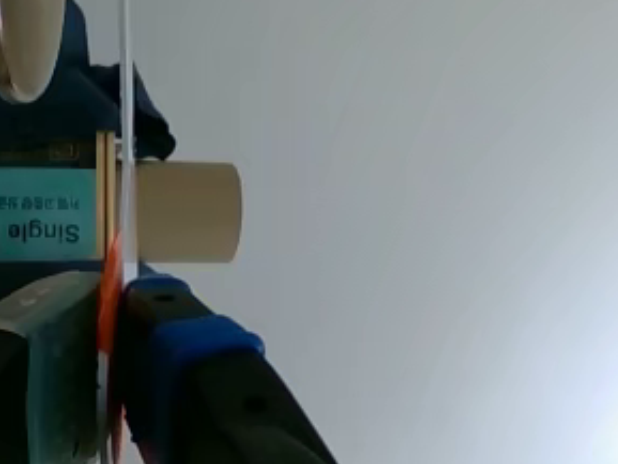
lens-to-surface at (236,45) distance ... 104.3 centimeters
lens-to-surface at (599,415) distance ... 160.1 centimeters
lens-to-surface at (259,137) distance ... 113.9 centimeters
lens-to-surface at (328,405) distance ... 155.9 centimeters
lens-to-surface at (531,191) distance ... 123.1 centimeters
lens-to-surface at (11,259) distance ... 56.2 centimeters
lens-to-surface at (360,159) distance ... 117.3 centimeters
